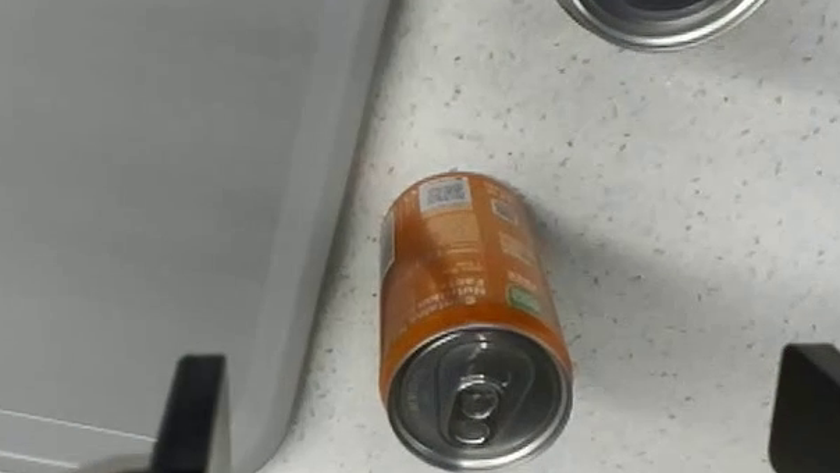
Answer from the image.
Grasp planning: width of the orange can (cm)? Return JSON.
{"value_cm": 5.2}

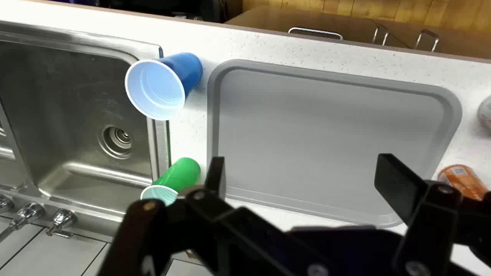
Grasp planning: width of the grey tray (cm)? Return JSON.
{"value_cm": 41.4}

